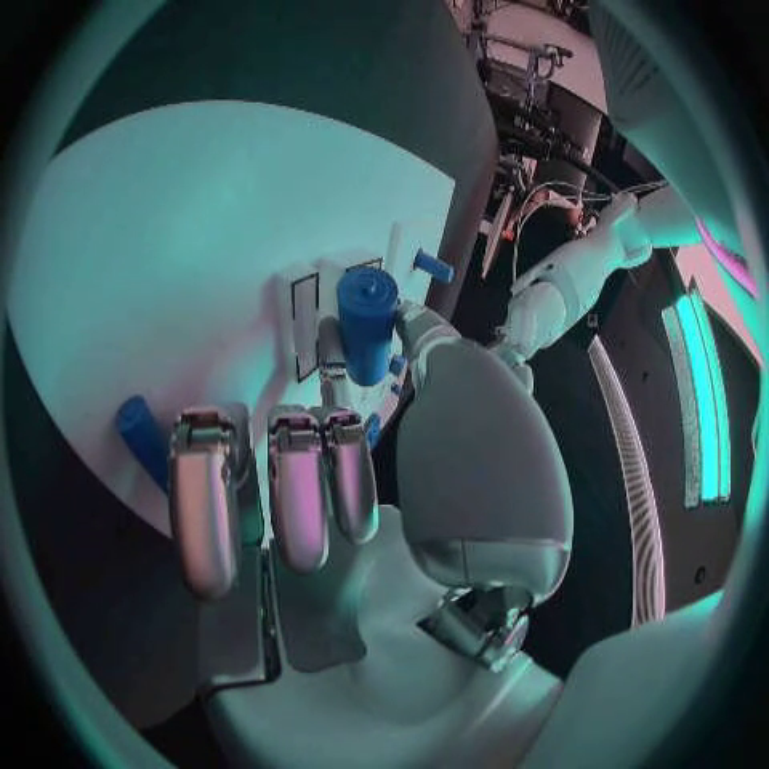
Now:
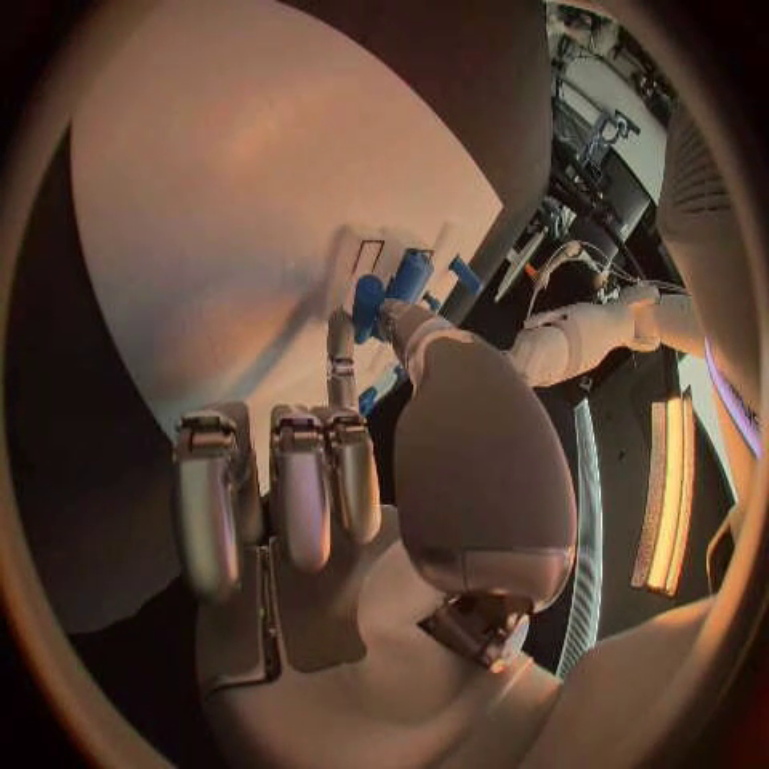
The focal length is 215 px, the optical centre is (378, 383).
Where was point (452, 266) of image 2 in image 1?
[416, 264]
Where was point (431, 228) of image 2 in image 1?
[380, 235]
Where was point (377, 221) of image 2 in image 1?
[313, 255]
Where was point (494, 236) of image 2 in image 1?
[455, 216]
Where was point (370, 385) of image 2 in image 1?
[374, 411]
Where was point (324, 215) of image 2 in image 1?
[246, 276]
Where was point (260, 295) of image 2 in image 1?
[208, 378]
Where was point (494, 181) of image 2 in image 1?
[435, 161]
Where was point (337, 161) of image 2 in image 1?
[239, 218]
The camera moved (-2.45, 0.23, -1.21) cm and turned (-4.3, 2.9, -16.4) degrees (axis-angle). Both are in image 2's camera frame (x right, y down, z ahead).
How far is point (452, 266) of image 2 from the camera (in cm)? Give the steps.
Match in image 1: (416, 264)
Lens distortion: too large to triangulate
Estimated depth ≈ 22.9 cm
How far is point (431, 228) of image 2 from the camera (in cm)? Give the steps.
Match in image 1: (380, 235)
Lens distortion: too large to triangulate
Estimated depth ≈ 16.2 cm
